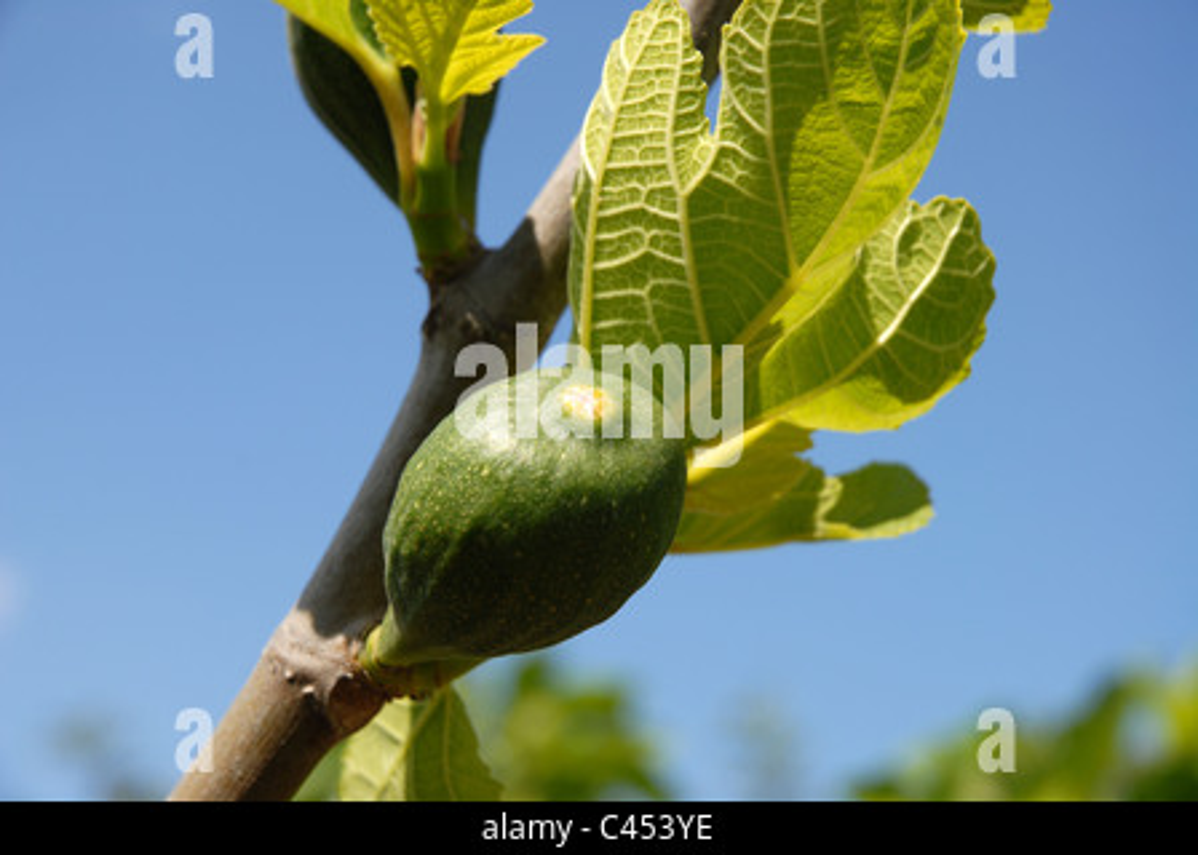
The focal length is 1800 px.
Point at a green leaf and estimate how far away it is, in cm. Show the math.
Position in the image: (814, 511)
Edges: (677, 533), (926, 492)
Size in the image = √((926 − 677)² + (533 − 492)²) = 252 px
Physical size ≈ 3.2 cm
Distance from the camera = focal length × physical size / size in the image = 1800 × 3.2 / 252 = 22.9 cm
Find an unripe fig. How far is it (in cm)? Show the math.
Position in the image: (525, 522)
Edges: (370, 669), (653, 399)
Size in the image = √((653 − 370)² + (669 − 399)²) = 391 px
Physical size ≈ 3.8 cm
Distance from the camera = focal length × physical size / size in the image = 1800 × 3.8 / 391 = 17.5 cm
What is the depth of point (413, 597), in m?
0.180
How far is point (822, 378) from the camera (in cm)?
19.4
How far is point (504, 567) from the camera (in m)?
0.173
